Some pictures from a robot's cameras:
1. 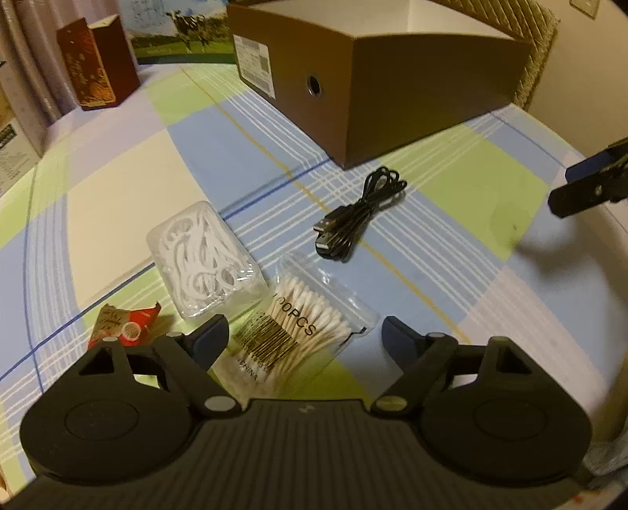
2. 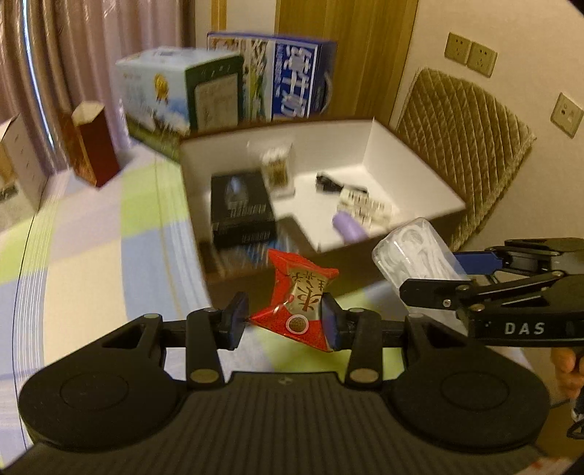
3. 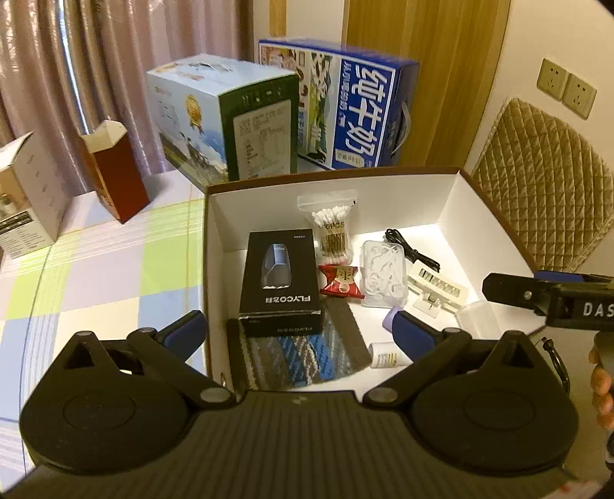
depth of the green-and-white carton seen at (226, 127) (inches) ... 12.3
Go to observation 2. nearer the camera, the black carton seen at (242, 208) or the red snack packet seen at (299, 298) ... red snack packet
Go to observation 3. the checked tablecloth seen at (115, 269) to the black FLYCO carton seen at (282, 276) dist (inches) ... 10.3
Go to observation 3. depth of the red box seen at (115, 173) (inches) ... 14.2
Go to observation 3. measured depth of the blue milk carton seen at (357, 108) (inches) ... 15.7
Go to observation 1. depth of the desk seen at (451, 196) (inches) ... 9.2
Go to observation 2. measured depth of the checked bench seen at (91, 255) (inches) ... 13.3
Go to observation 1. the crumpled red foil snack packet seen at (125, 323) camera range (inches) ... 6.0
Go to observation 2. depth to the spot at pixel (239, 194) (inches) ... 14.3
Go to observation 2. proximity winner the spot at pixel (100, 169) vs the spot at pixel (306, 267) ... spot at pixel (306, 267)
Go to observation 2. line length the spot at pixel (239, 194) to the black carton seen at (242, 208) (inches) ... 1.3
